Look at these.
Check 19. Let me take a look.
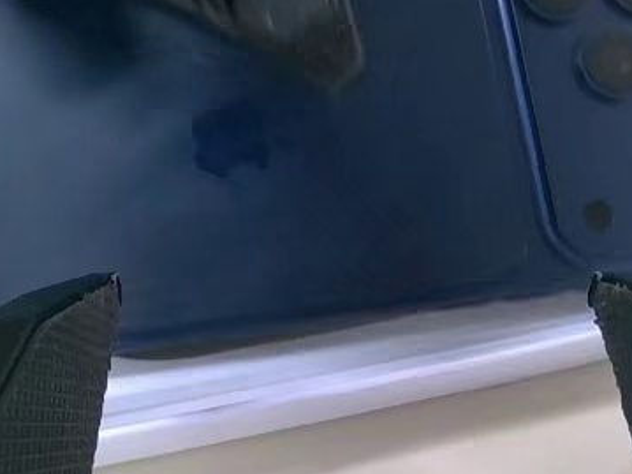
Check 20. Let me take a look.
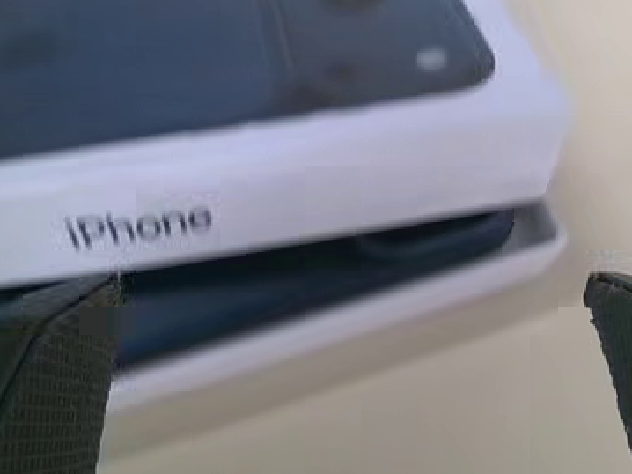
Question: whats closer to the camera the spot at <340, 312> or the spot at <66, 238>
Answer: The spot at <66, 238>.

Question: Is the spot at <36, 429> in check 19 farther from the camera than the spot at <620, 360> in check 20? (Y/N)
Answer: N.

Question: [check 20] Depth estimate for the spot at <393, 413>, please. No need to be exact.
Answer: 16 centimetres.

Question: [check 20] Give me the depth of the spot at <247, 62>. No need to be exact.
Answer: 15 centimetres.

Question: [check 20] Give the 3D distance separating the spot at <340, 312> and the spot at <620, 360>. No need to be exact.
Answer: 7 centimetres.

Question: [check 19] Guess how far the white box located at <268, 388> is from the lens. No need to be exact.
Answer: 14 centimetres.

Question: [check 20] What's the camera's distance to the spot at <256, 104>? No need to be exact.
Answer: 14 centimetres.

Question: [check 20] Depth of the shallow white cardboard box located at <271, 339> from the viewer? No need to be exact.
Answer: 16 centimetres.

